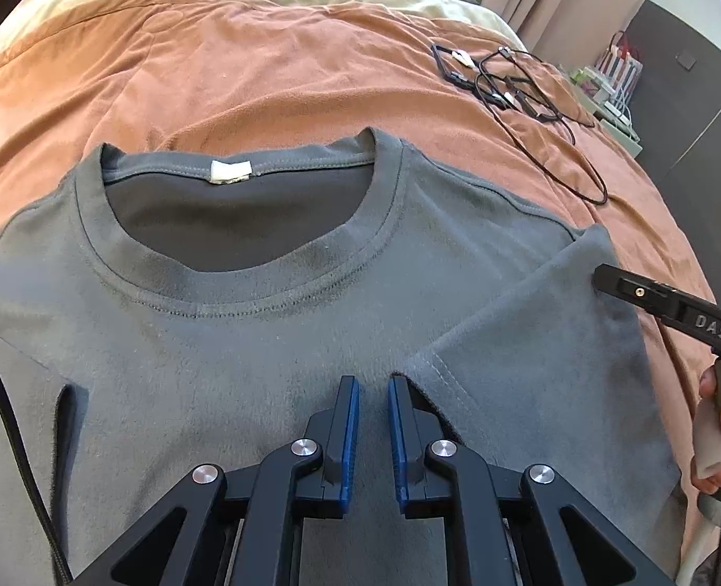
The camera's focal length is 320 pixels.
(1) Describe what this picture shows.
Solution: A grey T-shirt with one sleeve folded inward lies on an orange cloth, with black gripper jaws in the foreground, another gripping tool at the right and some black cables behind.
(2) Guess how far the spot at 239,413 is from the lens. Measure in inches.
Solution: 4.1 inches.
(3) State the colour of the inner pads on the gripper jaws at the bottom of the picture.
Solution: The pads are blue.
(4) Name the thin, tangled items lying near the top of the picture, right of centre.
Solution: black cables
